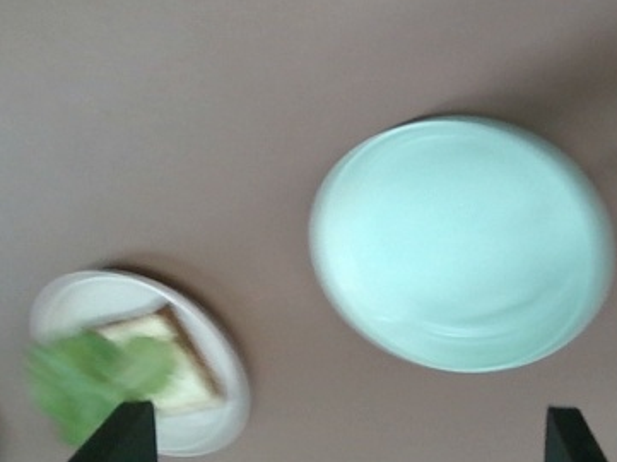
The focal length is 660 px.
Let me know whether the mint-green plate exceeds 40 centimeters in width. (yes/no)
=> No.
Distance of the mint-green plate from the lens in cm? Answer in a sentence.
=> The mint-green plate sits 47.3 centimeters from the camera.
